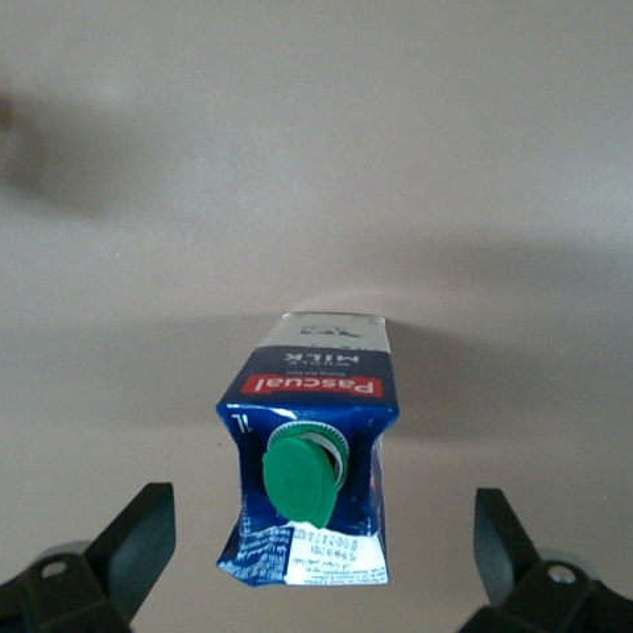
In gripper coordinates, the offset from the fingertips to the carton located at (310, 437) is 0.7 cm to the left, 1.7 cm up and 2.7 cm forward.
